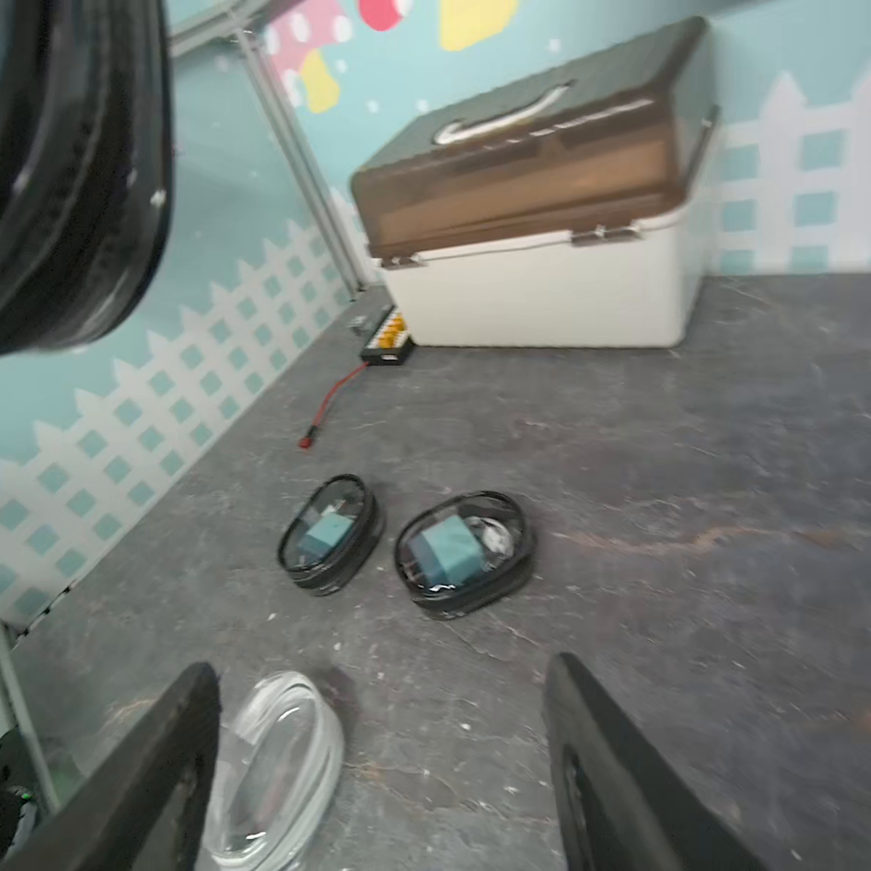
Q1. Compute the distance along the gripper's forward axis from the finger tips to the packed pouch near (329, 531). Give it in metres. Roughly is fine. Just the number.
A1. 0.29

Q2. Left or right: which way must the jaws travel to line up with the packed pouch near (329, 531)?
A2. left

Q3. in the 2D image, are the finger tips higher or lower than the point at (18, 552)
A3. lower

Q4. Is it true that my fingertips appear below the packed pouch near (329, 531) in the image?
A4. yes

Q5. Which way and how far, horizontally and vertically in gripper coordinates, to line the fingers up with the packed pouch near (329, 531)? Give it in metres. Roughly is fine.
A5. left: 0.04, then down: 0.19

